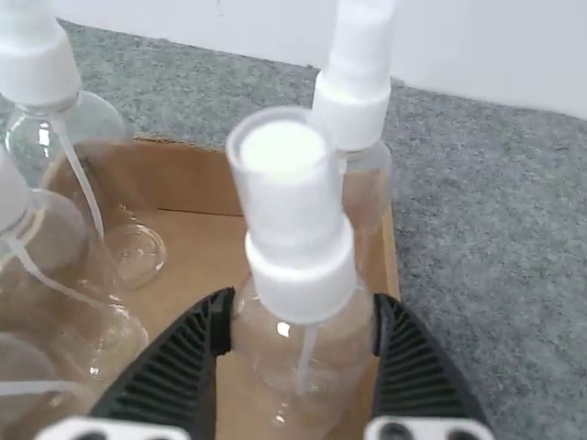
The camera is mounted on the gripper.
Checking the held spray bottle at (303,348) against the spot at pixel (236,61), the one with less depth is the held spray bottle at (303,348).
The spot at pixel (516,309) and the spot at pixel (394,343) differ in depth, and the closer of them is the spot at pixel (394,343).
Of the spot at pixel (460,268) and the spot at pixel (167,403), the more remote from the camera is the spot at pixel (460,268).
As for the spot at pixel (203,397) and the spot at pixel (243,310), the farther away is the spot at pixel (243,310).
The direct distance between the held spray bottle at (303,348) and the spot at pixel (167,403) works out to 0.04 metres.
